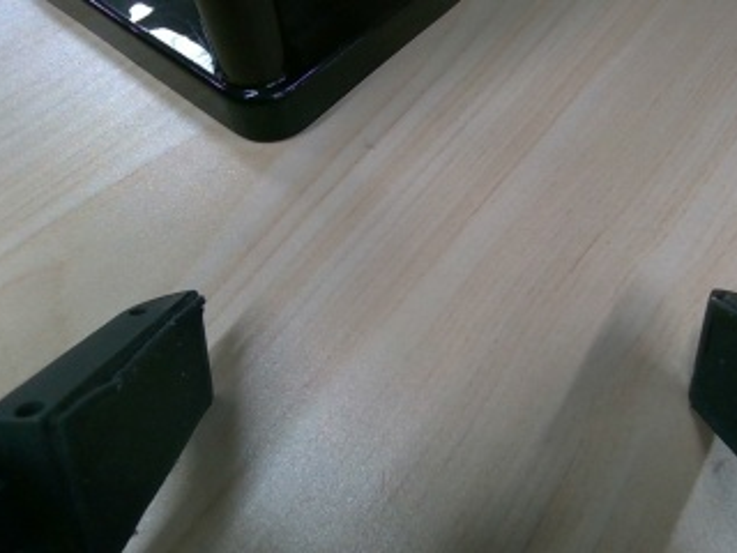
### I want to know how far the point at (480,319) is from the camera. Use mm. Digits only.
103

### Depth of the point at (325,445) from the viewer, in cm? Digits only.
9.4

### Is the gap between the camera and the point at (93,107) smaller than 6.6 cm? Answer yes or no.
no

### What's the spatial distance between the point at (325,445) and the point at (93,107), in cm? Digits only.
10.8

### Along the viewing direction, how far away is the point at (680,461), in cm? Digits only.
8.8

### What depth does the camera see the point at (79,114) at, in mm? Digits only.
134

